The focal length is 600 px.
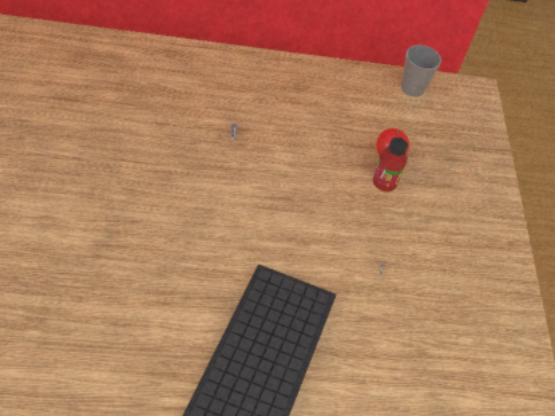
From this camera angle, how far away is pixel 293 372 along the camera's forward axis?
0.826 meters

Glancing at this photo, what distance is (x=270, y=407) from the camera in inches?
31.43

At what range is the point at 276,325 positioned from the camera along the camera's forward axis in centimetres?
86.8

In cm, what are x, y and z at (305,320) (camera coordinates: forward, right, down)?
(87.4, 4.1, 16.5)

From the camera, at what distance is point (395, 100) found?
3.887ft

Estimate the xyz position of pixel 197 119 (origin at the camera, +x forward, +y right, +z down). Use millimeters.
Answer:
(1108, -143, -159)

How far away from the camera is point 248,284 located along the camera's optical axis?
2.974ft

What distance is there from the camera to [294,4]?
1.435 m

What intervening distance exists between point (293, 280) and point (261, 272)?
0.050 metres

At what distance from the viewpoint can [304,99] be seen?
1.163 meters

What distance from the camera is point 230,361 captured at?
83.2cm

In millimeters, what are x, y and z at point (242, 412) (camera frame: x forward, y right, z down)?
(789, -46, 271)

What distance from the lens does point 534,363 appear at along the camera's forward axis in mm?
878
